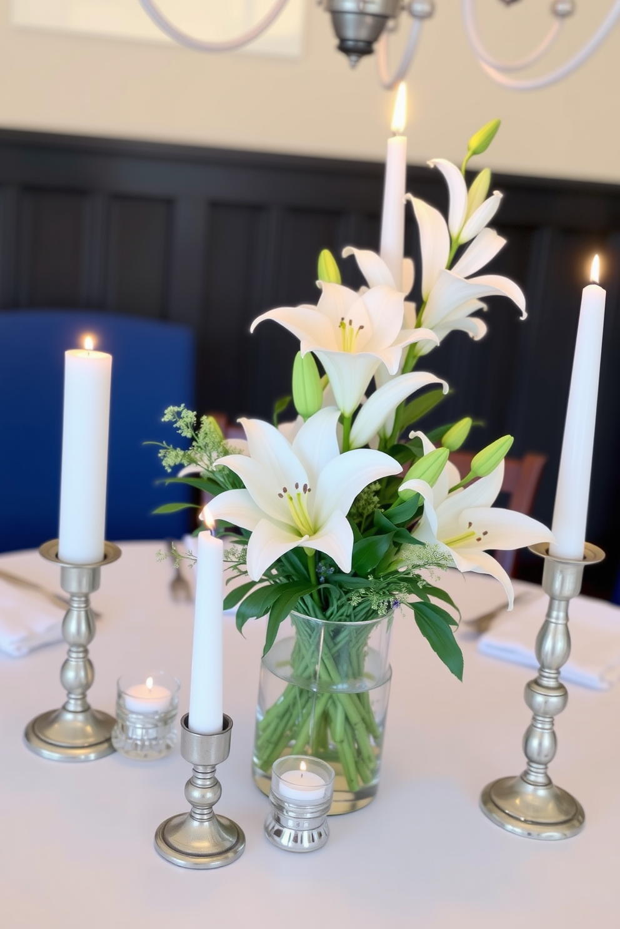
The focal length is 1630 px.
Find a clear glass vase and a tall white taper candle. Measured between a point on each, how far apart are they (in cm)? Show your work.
Clear glass vase: pixel (325, 702), depth ≈ 147.1 cm
Tall white taper candle: pixel (580, 426), depth ≈ 146.8 cm
Gap in the image plane ≈ 34.0 cm
Depth gap = 147.1 - 146.8 = 0.3 cm
Total distance = sqrt(gap in the image plane^2 + depth gap^2) = sqrt(34.0^2 + 0.3^2) = 34.0 cm
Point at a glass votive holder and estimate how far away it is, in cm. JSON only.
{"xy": [299, 803], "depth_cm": 141.0}
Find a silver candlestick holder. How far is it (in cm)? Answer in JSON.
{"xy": [544, 702], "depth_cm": 150.9}
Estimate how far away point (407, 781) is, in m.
1.565
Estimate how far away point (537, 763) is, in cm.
152.5
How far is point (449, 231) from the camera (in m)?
1.486
